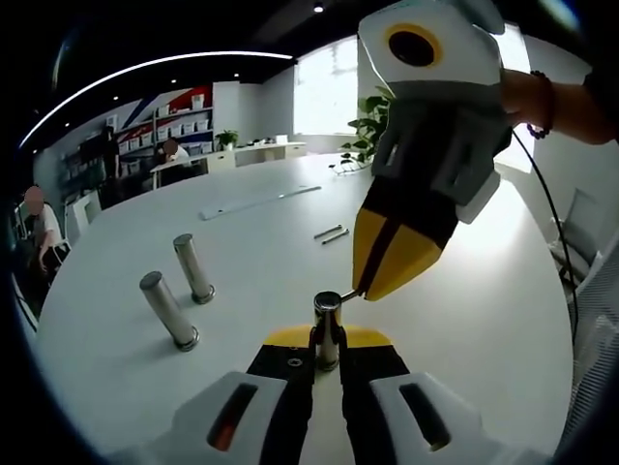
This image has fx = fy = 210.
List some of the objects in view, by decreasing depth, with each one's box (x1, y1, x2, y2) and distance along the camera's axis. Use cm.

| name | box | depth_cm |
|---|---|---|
| white desk | [150, 142, 306, 190] | 346.8 |
| green potted plant | [216, 130, 238, 150] | 280.8 |
| green potted plant | [340, 86, 394, 168] | 65.1 |

